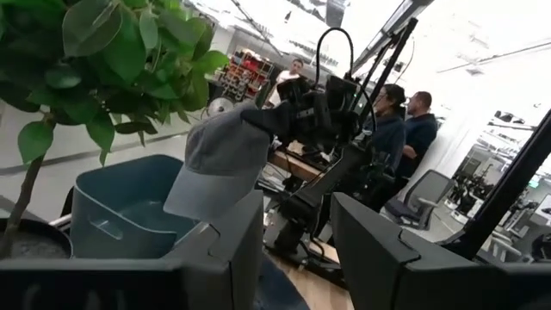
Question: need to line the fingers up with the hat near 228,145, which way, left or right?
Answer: I'd say left.

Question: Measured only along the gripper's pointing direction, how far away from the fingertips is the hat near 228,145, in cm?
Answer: Around 30.9cm to go.

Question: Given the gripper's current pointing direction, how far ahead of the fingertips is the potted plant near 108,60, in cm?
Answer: 8.2cm in the pointing direction.

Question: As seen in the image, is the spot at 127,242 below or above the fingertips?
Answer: In the image, the spot at 127,242 is below the fingertips.

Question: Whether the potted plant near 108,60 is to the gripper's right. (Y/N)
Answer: N

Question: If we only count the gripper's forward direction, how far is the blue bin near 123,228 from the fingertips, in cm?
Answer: Approximately 23.9cm.

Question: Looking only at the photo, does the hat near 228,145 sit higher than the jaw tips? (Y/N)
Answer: Y.

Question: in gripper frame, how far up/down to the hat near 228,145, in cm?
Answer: It's 7.2cm down.

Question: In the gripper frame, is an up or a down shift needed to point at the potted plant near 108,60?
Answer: The gripper should go up.

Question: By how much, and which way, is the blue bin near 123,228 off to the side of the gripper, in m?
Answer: Approximately 0.231m left.

